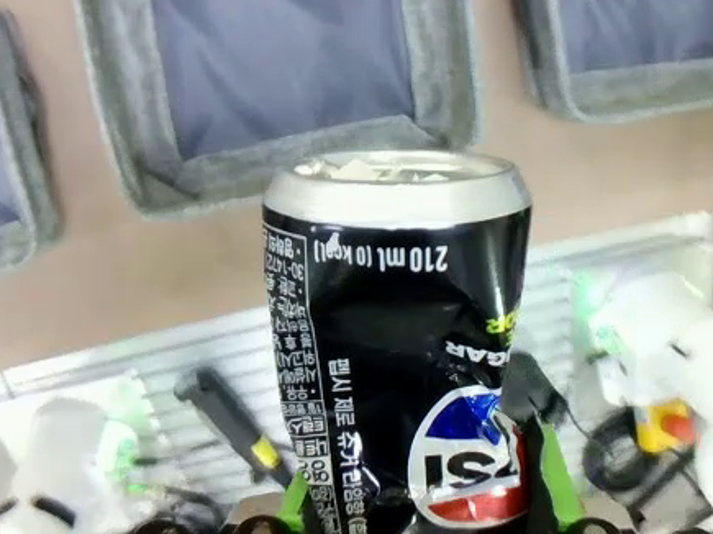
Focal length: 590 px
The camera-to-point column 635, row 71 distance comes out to 513 mm.
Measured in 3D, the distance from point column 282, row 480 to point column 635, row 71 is 668 mm.
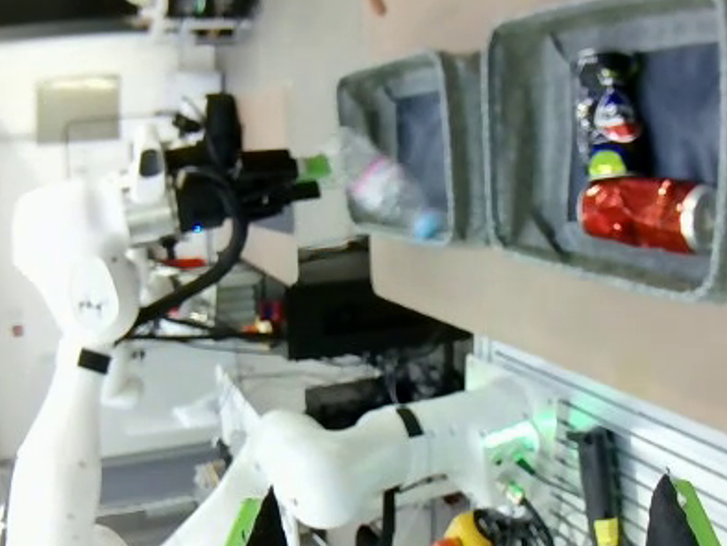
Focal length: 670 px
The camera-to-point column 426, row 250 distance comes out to 941 mm.
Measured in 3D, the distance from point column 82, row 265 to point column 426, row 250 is 468 mm.
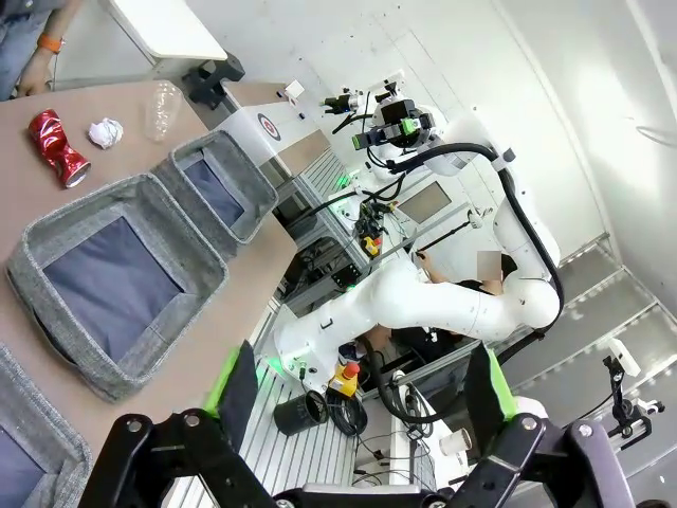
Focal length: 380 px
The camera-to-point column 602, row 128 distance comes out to 2364 mm.
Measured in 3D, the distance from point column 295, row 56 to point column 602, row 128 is 2692 mm.
